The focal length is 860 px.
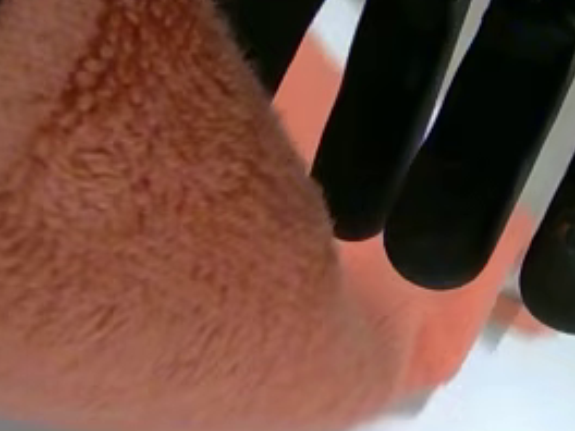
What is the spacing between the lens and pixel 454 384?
0.307 meters

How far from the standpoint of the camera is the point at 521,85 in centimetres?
12.5

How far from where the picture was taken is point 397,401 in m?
0.269

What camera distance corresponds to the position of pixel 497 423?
310 millimetres
